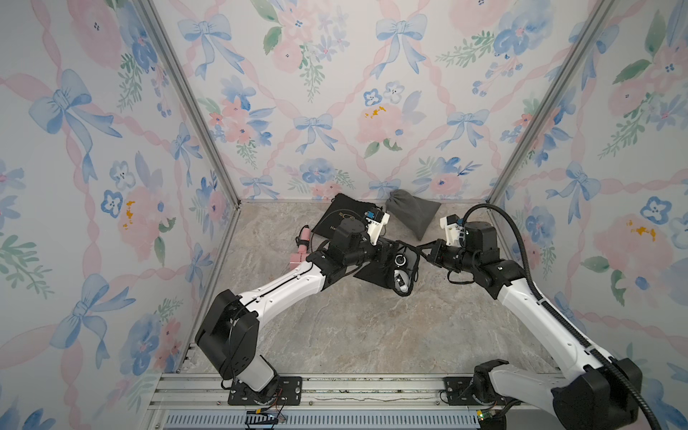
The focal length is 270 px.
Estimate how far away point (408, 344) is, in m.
0.842
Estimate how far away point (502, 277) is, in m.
0.550
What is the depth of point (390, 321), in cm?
88.6
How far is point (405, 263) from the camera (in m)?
0.814
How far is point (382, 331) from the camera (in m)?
0.867
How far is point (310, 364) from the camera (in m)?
0.804
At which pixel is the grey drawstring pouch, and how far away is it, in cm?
(400, 202), 112.7 cm
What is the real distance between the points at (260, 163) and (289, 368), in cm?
77.7
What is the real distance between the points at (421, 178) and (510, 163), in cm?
35.1
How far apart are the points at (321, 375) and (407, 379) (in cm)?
25.5
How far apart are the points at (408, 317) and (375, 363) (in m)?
0.184
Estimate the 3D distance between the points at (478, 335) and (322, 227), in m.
0.686
